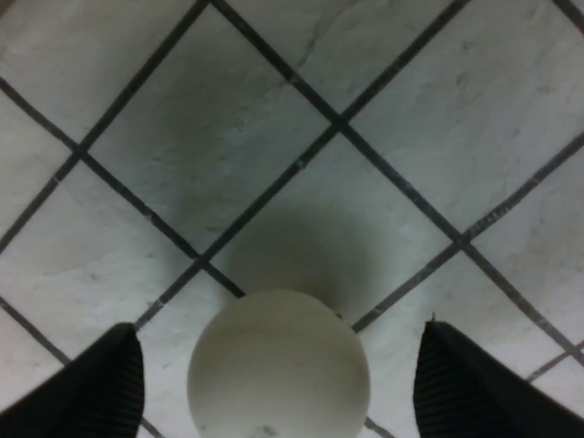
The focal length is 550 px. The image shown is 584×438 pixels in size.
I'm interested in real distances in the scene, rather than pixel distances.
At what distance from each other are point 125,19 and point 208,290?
0.069 meters

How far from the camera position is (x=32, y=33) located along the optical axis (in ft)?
0.410

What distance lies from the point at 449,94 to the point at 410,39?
0.050ft

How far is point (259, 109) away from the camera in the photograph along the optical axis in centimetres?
12.9

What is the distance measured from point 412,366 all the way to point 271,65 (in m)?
0.087

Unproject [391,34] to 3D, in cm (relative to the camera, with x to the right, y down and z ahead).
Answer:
(2.2, -4.1, 12.3)

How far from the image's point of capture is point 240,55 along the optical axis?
4.94 inches

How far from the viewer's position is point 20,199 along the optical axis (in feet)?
0.453

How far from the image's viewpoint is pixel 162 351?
0.497 ft

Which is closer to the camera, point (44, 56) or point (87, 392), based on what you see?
point (87, 392)

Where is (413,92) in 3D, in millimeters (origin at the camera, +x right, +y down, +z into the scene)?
(28, -29, 127)

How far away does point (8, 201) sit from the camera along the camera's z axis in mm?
138

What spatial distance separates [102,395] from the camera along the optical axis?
0.089 m

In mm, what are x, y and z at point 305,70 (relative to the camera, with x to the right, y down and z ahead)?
(3, -34, 126)

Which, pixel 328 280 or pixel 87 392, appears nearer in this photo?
pixel 87 392

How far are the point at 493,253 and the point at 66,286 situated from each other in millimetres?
111

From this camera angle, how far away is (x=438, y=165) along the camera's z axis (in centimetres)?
13.2

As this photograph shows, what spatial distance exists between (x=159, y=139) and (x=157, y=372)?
67 millimetres

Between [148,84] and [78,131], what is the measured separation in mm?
21

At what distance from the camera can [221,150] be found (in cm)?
13.3

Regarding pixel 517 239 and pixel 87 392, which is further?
pixel 517 239
